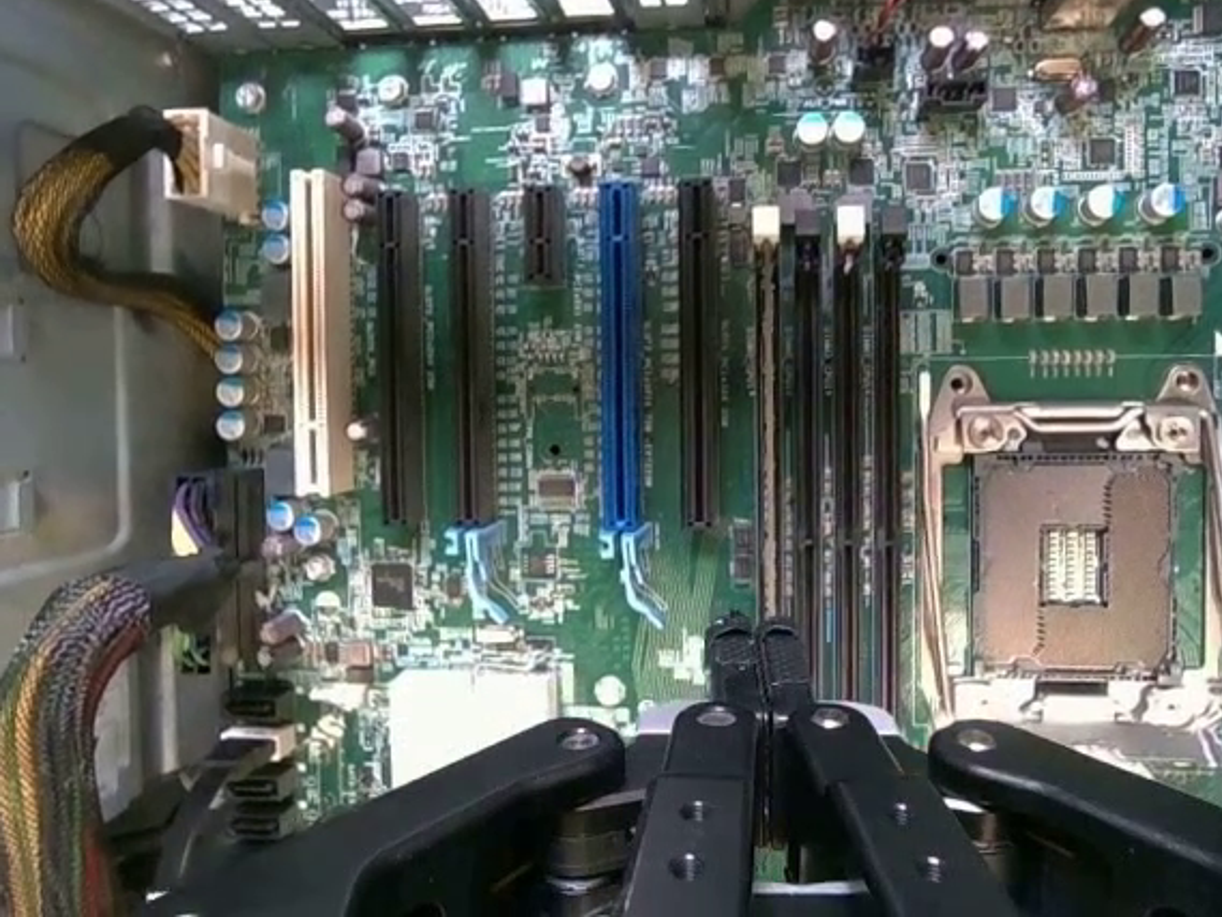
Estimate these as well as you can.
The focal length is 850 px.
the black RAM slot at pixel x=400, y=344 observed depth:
23 cm
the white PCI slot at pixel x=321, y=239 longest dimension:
8 cm
